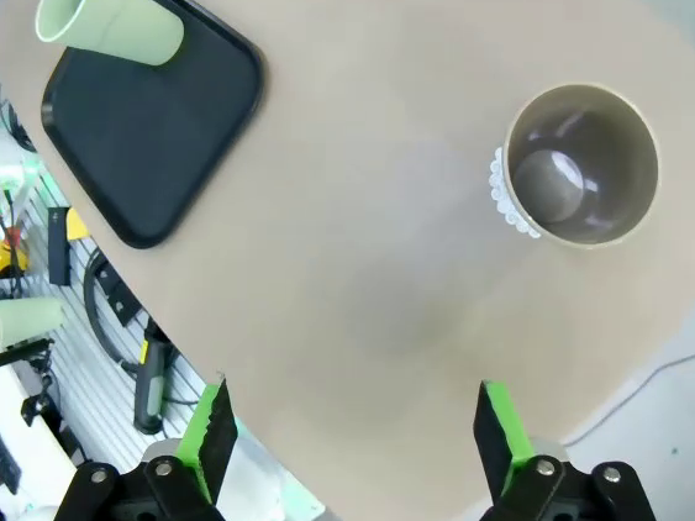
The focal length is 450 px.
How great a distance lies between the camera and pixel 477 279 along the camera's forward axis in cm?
37.5

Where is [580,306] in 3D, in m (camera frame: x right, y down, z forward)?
(0.200, 0.039, 0.348)

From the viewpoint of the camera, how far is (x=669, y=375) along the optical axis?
86.9 cm

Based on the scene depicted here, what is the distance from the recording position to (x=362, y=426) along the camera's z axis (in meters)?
0.421

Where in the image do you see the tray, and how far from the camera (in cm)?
[148, 124], 46.7 cm

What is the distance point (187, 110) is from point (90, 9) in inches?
6.47

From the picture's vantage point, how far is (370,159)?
0.394 metres

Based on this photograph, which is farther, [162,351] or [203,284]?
[162,351]

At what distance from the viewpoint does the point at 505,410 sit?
114 mm

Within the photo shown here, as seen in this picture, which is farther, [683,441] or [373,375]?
[683,441]

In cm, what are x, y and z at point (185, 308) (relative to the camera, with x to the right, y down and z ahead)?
(-17.9, 5.2, 47.3)

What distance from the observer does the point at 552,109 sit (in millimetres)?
238

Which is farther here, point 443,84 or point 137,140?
point 137,140

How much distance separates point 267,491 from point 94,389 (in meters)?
0.409

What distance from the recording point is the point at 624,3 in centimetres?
30.6

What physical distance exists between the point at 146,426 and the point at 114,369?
13.8cm

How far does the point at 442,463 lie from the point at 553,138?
313 millimetres

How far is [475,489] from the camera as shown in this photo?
15.34 inches
